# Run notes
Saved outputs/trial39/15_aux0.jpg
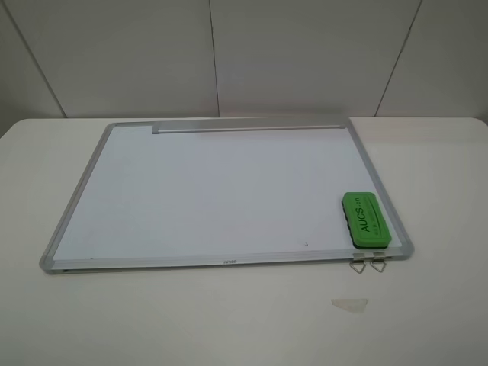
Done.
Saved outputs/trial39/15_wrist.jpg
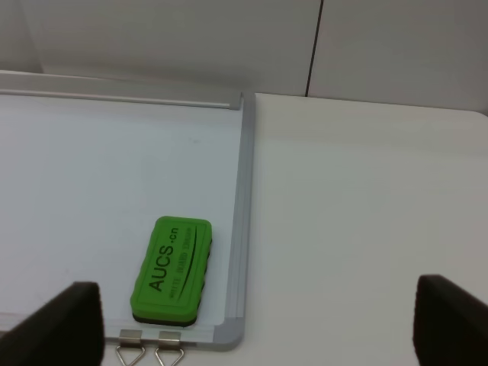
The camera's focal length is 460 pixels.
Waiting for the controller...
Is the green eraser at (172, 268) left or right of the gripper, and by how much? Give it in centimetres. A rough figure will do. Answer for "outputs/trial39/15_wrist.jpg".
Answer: Left 6 centimeters
